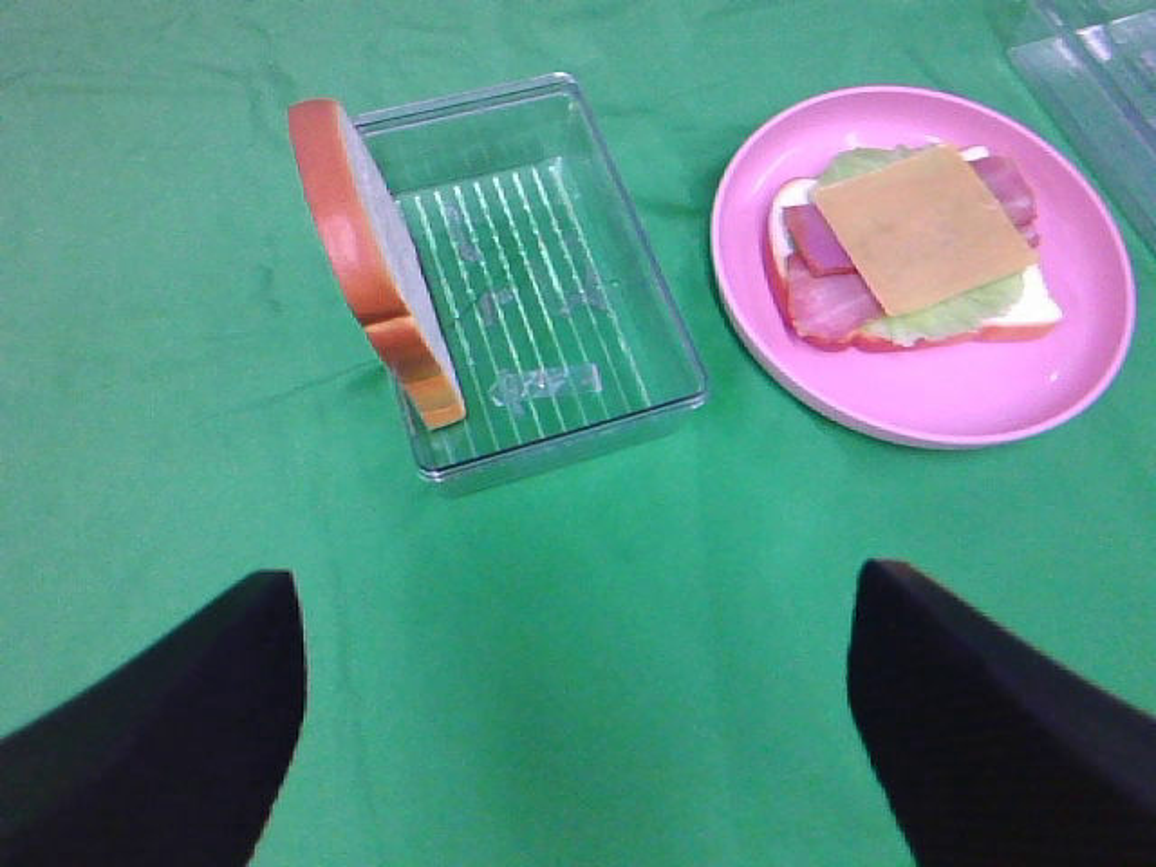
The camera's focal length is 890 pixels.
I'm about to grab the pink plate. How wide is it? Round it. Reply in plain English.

I'd say 21 cm.

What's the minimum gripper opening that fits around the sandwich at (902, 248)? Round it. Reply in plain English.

I'd say 13 cm.

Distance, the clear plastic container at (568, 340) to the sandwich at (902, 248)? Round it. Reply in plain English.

It's about 17 cm.

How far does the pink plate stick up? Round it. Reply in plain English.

Its top is 3 cm up.

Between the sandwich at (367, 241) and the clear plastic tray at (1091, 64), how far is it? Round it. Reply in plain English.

Estimated: 43 cm.

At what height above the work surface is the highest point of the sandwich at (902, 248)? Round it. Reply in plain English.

It reaches 4 cm.

